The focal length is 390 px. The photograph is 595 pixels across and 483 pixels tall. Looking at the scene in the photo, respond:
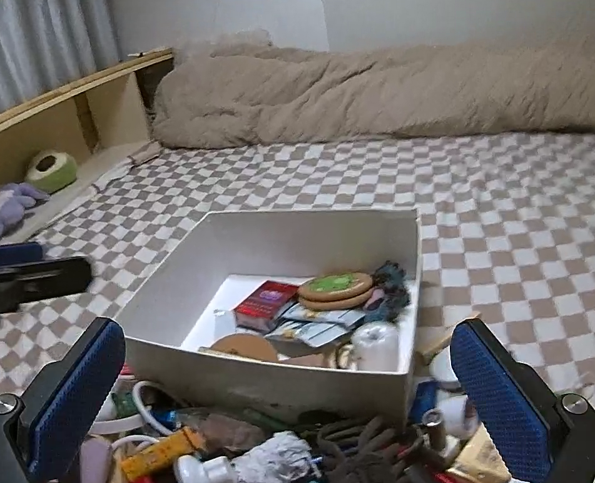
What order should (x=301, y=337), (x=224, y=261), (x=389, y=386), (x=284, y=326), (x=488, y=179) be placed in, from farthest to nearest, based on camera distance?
(x=488, y=179), (x=224, y=261), (x=284, y=326), (x=301, y=337), (x=389, y=386)

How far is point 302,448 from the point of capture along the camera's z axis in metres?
0.295

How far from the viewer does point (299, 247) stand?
555 millimetres

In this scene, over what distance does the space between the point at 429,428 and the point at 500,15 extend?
4.034 ft

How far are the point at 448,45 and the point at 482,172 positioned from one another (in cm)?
50.5

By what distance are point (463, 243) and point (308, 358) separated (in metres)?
0.323

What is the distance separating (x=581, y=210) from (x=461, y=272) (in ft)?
0.968

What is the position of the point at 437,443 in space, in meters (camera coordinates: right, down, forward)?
(0.114, 0.168, 0.272)

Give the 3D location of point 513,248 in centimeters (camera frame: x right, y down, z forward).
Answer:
(33.4, 1.6, 53.5)

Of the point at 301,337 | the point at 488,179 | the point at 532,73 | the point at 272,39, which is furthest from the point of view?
the point at 272,39

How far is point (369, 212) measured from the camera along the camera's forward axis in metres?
0.494

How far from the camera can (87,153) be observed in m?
1.228

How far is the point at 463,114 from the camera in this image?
88.1 cm

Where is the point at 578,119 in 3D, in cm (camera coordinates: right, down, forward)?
(71.4, -29.2, 75.4)

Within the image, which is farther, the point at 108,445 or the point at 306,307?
the point at 306,307

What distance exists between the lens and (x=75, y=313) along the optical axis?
0.561 m

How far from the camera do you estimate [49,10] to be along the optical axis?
97.7 cm

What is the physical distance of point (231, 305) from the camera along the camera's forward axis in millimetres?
556

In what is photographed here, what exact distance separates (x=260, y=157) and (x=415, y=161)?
0.413m

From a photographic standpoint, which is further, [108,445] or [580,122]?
[580,122]

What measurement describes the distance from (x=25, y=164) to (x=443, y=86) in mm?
1244

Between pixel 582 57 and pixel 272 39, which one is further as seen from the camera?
pixel 272 39

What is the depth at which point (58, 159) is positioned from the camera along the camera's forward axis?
3.095 feet
